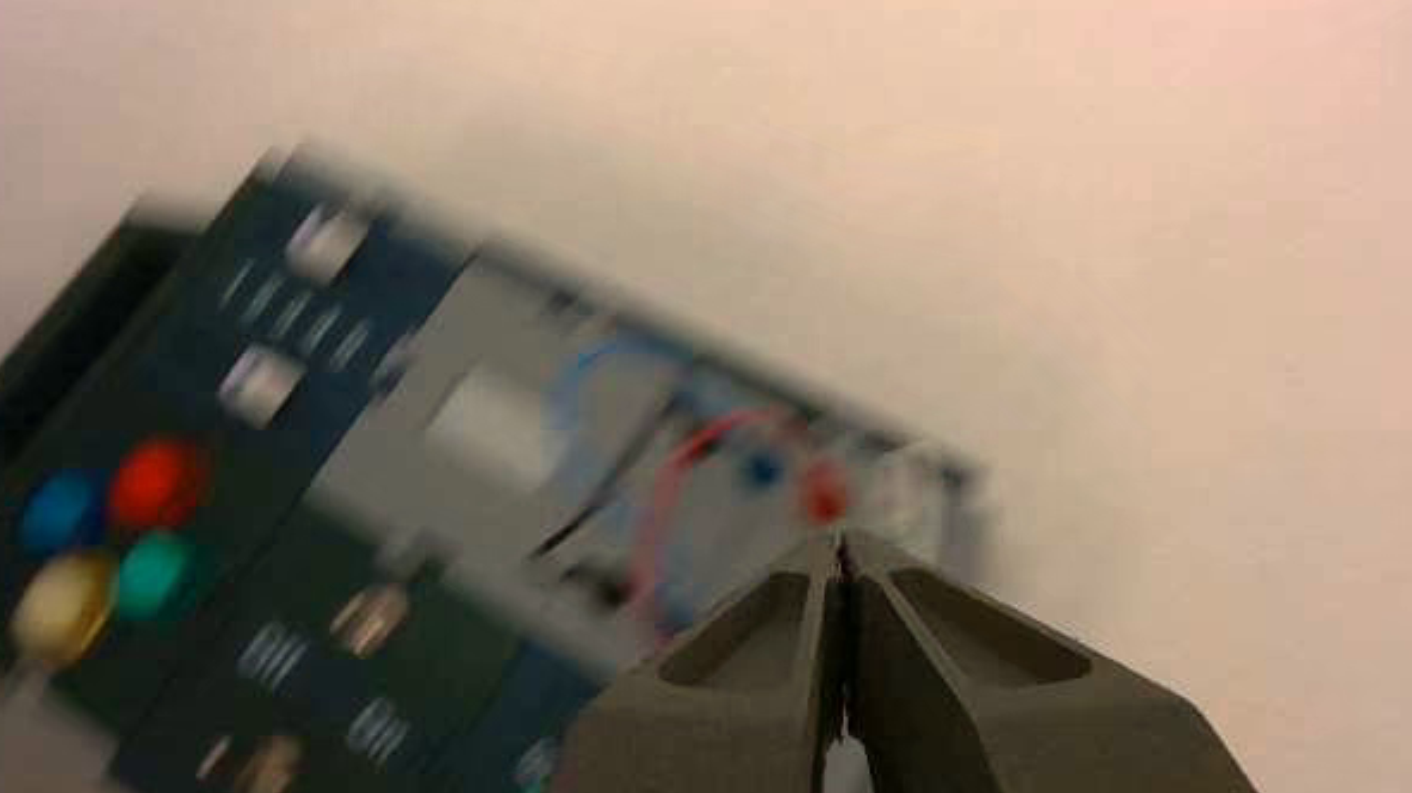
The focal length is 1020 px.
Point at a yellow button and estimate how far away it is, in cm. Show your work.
Pixel: (63, 610)
Edge pixels: (34, 668), (93, 551)
Size in pixels = √((93 − 34)² + (668 − 551)²) = 131 px
Actual size ≈ 4.1 cm
Depth = focal length × actual size ÷ size in pixels = 1020 × 4.1 ÷ 131 = 31.9 cm
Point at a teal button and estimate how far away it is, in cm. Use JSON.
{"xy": [156, 574], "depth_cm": 33.0}
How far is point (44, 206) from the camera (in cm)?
53.0
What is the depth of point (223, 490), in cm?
34.8
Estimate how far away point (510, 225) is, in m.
0.482
